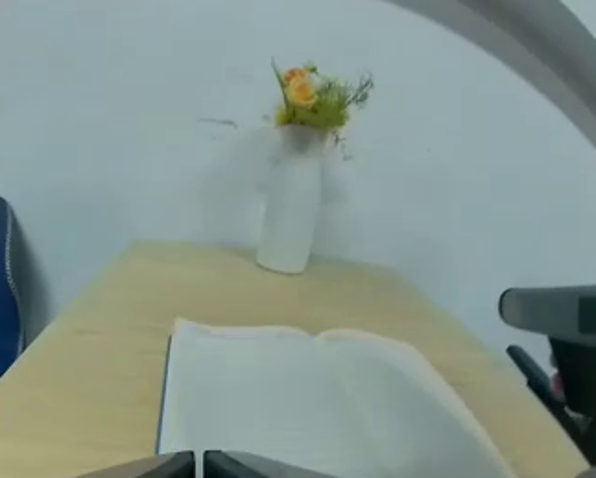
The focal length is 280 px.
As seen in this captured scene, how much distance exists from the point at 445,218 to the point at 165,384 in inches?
29.32

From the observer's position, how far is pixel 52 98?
1.476ft

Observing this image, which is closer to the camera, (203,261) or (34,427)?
(34,427)

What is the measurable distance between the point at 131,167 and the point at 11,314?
447mm

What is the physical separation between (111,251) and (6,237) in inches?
10.15

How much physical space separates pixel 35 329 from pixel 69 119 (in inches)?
22.94

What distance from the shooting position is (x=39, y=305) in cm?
51.3

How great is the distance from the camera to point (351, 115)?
626 mm

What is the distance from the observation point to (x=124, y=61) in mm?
485

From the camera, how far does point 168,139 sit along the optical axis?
541 millimetres

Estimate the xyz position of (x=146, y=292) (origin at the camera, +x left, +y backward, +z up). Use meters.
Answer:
(0.195, -0.323, -0.064)

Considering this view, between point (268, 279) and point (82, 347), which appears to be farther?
point (268, 279)

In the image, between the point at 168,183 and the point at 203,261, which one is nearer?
the point at 203,261

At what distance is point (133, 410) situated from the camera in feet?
0.479

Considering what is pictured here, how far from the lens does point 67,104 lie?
463 millimetres

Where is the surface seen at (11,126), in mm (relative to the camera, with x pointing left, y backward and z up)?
(604, -427, 318)

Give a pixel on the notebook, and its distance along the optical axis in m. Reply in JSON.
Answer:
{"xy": [325, 405], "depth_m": 0.199}

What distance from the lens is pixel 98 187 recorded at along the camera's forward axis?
516 millimetres
